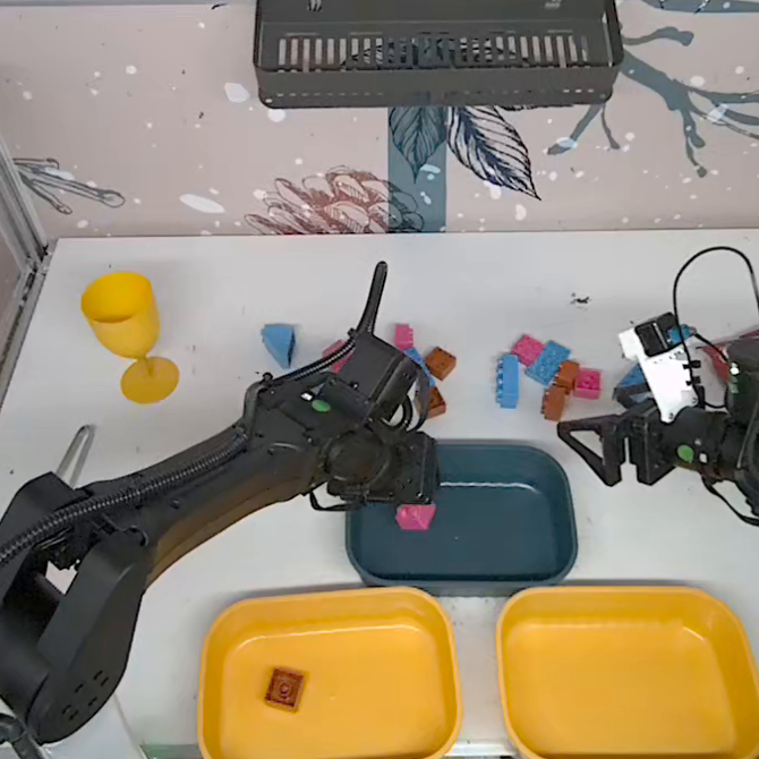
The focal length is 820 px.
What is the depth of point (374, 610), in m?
0.852
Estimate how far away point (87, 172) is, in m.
1.208
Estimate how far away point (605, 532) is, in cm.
93.8
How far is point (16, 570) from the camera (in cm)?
47.5
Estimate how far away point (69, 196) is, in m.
1.229
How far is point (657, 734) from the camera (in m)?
0.795
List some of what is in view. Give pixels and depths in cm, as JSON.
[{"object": "brown lego brick upside down", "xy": [283, 688], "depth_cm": 81.2}, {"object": "blue lego brick right group", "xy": [552, 355], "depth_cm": 110.6}, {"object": "blue upright lego brick", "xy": [509, 378], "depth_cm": 106.2}]
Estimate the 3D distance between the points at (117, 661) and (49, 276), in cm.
84.8
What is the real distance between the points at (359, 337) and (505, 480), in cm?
34.5
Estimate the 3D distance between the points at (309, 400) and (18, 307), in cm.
76.7
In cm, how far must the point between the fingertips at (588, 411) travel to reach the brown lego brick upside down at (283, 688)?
41.0
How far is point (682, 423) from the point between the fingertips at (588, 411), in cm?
11.8
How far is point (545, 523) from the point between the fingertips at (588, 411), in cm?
16.7
